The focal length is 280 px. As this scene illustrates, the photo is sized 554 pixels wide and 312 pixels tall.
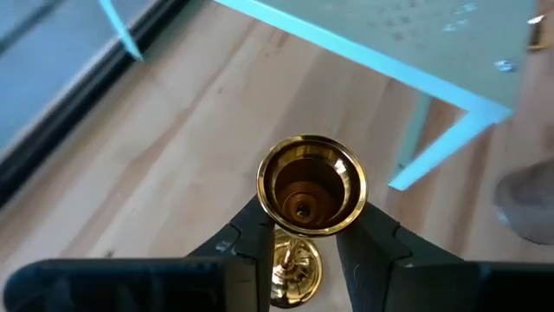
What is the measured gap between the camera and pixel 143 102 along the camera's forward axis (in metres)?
0.308

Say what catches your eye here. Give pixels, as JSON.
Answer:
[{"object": "cup", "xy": [305, 227]}]

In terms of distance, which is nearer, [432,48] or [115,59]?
[432,48]

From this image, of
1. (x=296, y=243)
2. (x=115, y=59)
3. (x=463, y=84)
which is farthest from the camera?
(x=115, y=59)

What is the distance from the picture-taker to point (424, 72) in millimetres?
155

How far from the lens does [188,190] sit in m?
0.277

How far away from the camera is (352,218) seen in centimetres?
7.9

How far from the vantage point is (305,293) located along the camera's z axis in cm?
23.3

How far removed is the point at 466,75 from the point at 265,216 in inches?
5.76

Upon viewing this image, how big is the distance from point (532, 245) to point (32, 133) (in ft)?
1.672

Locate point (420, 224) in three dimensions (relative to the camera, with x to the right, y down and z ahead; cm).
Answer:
(14.1, 6.6, 27.8)

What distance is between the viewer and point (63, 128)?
28.4 centimetres

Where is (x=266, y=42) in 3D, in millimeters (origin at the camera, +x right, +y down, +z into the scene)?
(-16, -143, 348)

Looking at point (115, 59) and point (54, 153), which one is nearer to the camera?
point (54, 153)

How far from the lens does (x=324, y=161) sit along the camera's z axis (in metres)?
0.093

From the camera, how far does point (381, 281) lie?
2.55 inches

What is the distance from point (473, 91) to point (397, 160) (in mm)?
155

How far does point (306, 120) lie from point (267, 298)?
24.8 centimetres
